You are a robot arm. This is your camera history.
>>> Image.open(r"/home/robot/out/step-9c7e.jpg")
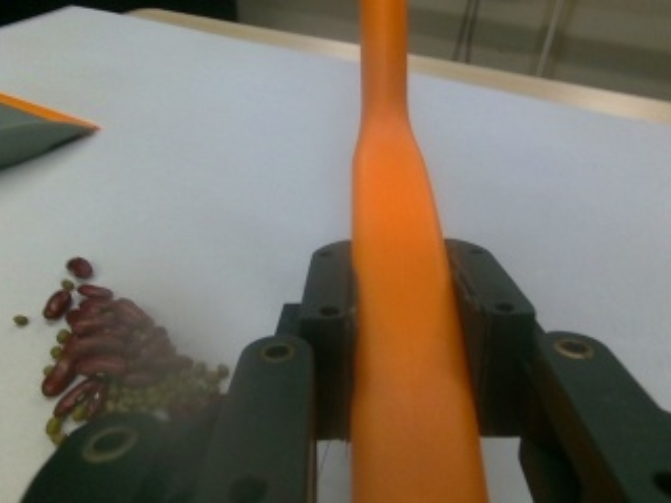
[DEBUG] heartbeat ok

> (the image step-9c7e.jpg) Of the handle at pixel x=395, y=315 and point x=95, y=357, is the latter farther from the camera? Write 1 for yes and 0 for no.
1
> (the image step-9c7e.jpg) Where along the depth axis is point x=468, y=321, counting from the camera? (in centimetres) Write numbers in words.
Eight centimetres.
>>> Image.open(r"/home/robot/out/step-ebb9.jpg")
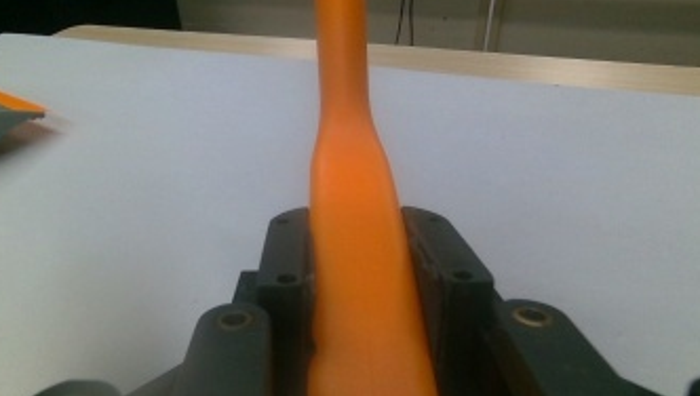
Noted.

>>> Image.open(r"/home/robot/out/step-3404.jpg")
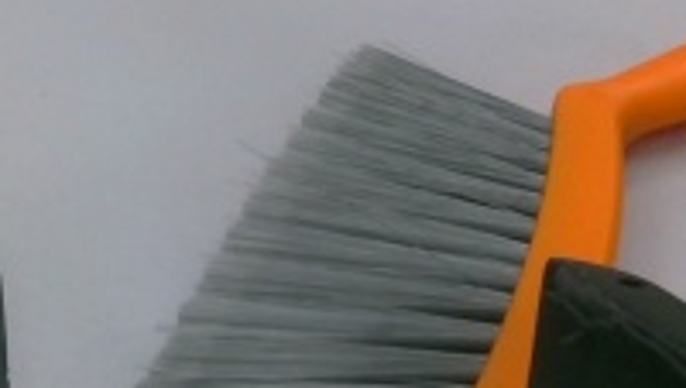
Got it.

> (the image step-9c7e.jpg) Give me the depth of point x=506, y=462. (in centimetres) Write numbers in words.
Fourteen centimetres.
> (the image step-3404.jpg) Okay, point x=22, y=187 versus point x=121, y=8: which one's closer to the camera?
Point x=22, y=187.
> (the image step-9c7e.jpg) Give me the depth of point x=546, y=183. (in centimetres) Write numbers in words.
Twenty-six centimetres.
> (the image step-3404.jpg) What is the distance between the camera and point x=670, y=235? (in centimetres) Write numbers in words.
Nineteen centimetres.
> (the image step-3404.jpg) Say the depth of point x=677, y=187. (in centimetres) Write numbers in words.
Twenty-one centimetres.
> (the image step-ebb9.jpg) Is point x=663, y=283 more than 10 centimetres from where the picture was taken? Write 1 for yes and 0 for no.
1
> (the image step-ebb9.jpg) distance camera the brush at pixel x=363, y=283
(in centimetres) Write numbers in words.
Nine centimetres.
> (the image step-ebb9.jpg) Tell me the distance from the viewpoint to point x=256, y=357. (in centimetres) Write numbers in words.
Six centimetres.
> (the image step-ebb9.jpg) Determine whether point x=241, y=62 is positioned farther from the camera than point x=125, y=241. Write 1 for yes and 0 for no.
1
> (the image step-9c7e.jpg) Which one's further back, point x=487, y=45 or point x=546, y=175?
Point x=487, y=45.
